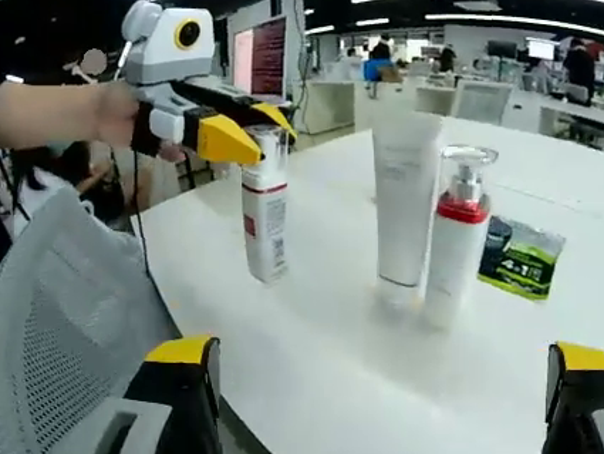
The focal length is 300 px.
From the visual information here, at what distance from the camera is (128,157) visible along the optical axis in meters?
1.612

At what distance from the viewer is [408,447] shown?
16.1 cm

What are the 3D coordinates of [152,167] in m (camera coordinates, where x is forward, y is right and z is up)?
(1.648, -0.930, 0.334)

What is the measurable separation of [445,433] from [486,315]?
13.5 cm

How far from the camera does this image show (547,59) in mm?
3059

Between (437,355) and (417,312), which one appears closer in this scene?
(437,355)

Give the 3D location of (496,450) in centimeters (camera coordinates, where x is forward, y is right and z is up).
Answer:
(13.5, 12.3, -16.6)

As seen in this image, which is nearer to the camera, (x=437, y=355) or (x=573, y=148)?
(x=437, y=355)

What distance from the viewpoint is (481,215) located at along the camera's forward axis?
182mm

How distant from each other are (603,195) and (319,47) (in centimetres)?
562.1

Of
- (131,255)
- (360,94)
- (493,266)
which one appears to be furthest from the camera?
(360,94)

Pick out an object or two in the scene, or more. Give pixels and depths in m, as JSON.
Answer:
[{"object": "red collar", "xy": [462, 209], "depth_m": 0.187}, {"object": "tall white tube", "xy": [405, 192], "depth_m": 0.221}]

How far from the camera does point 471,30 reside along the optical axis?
4.194 m

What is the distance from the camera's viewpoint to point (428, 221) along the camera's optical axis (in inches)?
8.92

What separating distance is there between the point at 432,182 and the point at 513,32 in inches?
250.41

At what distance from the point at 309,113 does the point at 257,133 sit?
3891mm

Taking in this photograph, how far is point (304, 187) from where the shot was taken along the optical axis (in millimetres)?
582

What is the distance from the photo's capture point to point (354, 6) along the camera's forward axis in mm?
4538
